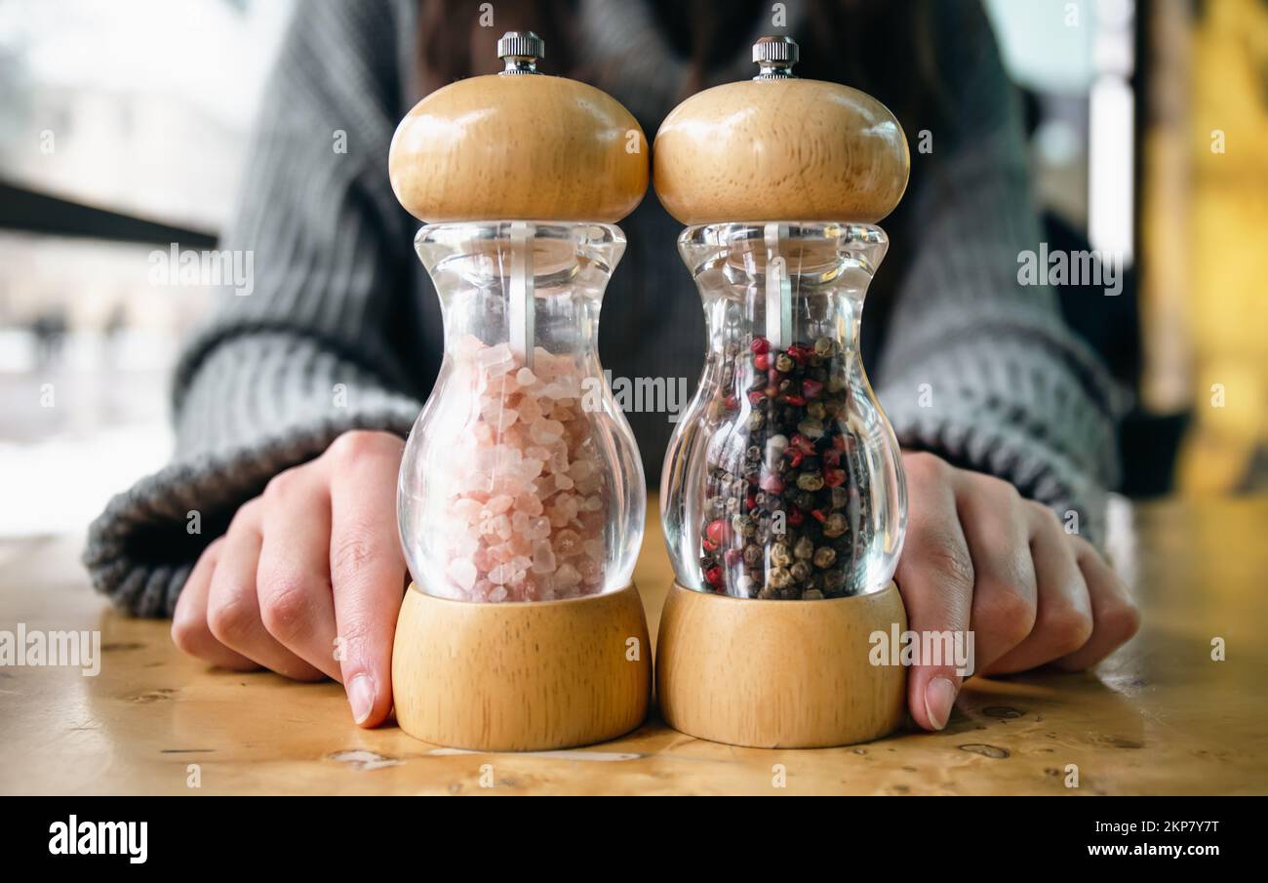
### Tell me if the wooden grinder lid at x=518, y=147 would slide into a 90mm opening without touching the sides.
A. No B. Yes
B.

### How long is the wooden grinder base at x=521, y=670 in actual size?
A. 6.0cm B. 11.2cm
A.

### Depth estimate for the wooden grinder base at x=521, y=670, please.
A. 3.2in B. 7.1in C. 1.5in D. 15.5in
D.

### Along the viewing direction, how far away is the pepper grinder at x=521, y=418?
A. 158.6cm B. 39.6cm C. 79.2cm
B.

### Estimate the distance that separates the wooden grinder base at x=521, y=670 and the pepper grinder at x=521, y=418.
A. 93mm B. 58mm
B.

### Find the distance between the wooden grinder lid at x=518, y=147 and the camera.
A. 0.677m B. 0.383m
B.

